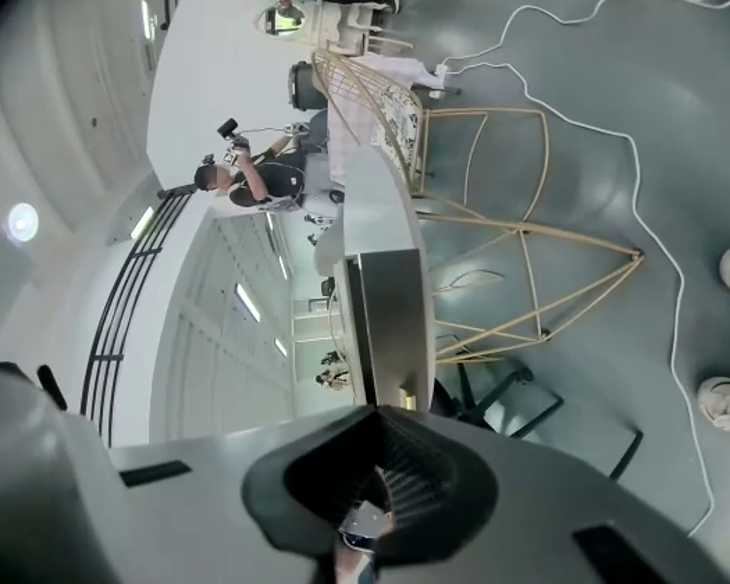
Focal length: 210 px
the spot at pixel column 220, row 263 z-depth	3362 millimetres.
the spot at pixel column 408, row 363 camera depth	156 millimetres.
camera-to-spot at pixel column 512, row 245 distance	718 millimetres.
